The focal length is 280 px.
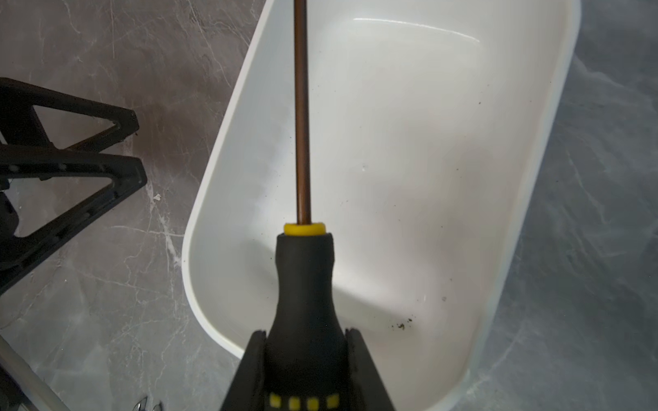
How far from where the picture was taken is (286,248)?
0.288 ft

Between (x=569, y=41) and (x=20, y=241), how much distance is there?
0.898 ft

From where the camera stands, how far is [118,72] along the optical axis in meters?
0.27

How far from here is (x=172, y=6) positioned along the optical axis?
266 mm

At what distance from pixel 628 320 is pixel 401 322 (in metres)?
0.13

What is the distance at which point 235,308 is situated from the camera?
0.589ft

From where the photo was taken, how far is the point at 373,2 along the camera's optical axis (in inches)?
7.89

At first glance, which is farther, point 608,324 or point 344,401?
point 608,324

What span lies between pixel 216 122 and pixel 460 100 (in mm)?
203

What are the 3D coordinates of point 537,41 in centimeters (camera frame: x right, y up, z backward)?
(11.1, 8.3, -14.8)

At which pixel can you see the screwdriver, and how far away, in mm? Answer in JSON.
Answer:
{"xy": [301, 120], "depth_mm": 97}

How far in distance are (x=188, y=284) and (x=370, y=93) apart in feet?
0.58

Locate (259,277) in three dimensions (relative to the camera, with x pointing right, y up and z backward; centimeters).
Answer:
(-5.4, -5.2, -21.4)

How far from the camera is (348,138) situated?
21.3cm

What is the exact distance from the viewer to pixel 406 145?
0.676 feet

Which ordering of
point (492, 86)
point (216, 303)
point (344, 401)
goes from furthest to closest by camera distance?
point (492, 86), point (216, 303), point (344, 401)

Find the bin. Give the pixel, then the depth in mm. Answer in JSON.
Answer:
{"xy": [419, 141], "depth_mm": 205}

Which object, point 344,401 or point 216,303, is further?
point 216,303

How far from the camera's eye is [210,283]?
17.4 cm
